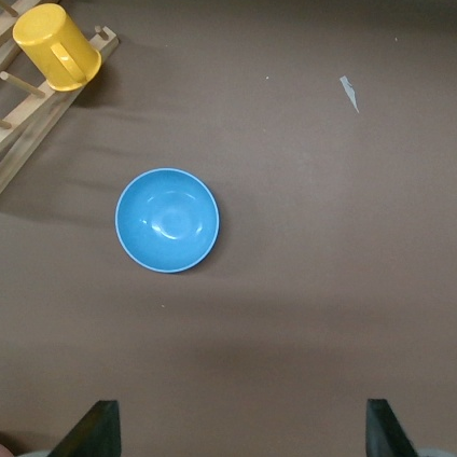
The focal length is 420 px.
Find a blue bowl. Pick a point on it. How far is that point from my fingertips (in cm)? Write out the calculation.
Where the fingertips would meet: pixel (244, 408), depth ≈ 16.4 cm
Blue bowl: pixel (167, 213), depth ≈ 57.2 cm
Ahead = object depth − fingertip depth = 57.2 − 16.4 = 40.8 cm
Right of the fingertips ≈ -13.1 cm
Down from the fingertips ≈ -11.3 cm
Straight-line distance = √(ahead² + right² + down²) = √(40.8² + (-13.1)² + (-11.3)²) = 44.3 cm
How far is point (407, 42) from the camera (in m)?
0.57
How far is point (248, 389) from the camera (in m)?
0.61
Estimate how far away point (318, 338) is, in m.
0.60
